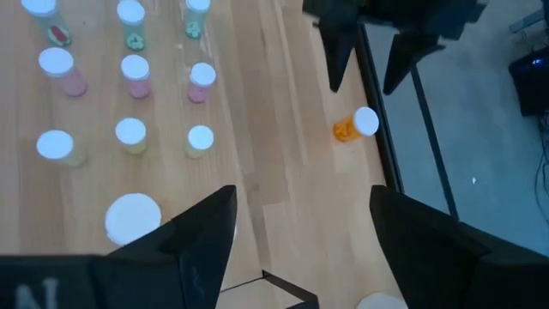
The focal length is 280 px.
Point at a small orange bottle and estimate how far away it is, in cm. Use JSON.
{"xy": [358, 125], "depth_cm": 42.9}
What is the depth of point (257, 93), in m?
0.449
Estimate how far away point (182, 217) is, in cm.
7.8
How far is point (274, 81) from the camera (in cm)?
46.5
